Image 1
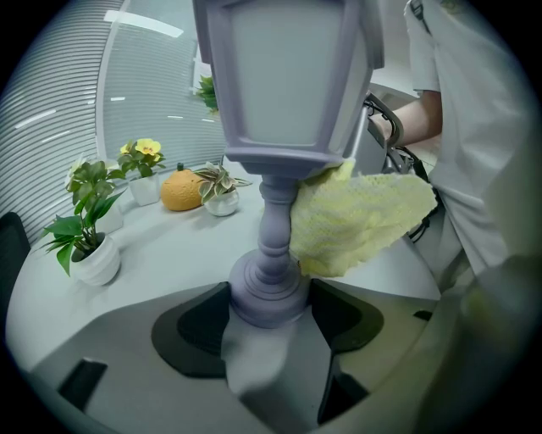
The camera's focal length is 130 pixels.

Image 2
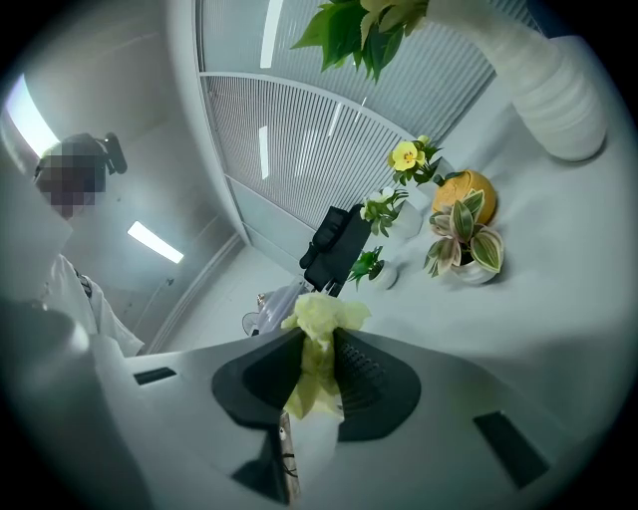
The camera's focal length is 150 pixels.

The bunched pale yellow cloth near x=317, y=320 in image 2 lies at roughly 10cm from the camera.
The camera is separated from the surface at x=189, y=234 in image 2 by 234cm.
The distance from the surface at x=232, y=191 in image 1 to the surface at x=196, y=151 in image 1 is 81cm.
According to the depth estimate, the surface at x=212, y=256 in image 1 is 14cm from the camera.
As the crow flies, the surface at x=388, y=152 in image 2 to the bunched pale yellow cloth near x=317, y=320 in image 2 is 81cm.
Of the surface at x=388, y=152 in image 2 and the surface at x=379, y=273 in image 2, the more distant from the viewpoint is the surface at x=388, y=152 in image 2.
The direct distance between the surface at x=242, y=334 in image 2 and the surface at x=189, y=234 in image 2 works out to 238cm.
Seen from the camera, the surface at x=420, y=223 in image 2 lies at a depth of 31cm.
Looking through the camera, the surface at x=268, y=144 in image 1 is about 4cm away.
